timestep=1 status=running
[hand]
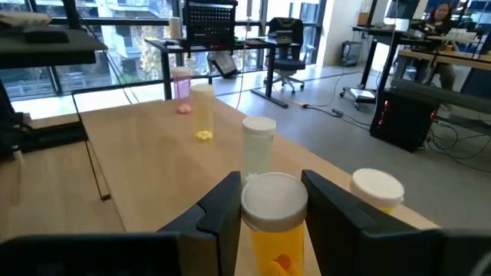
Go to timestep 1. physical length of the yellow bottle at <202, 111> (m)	0.06
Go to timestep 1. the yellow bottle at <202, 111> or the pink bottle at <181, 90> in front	yellow bottle
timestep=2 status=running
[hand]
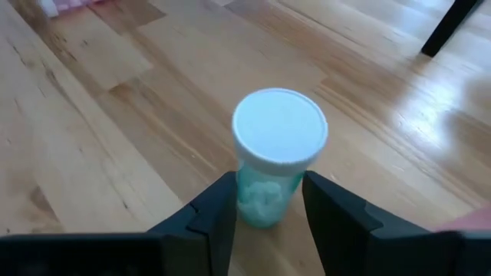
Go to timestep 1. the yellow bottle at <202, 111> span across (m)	0.02
